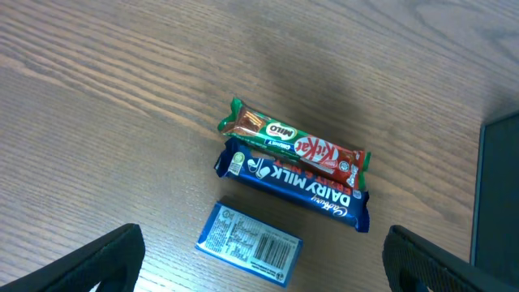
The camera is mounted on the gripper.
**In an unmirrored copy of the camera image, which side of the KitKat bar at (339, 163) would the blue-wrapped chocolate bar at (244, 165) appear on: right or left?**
Left.

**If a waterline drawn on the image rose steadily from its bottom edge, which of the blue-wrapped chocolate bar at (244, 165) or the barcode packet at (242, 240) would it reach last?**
The blue-wrapped chocolate bar.

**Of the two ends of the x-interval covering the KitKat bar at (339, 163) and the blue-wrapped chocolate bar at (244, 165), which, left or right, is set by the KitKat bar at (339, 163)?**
Right.

